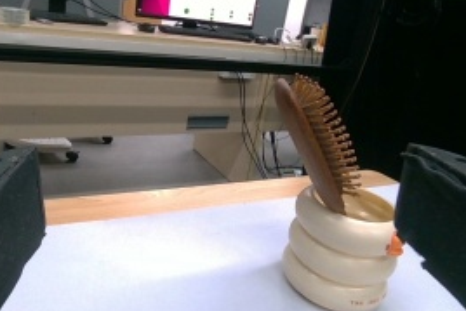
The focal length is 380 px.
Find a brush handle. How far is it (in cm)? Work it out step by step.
Location: (298, 127)
Opposite edges: (276, 80), (338, 212)
Apparent size = √((338 - 276)² + (212 - 80)²) = 146 px
Actual size ≈ 13.1 cm
Distance from the camera = focal length × actual size / apparent size = 380 × 13.1 / 146 = 34.1 cm
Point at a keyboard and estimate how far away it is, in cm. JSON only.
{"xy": [226, 37], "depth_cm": 174.2}
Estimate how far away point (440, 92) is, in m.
1.403
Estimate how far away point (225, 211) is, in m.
0.522
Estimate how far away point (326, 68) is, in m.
1.452
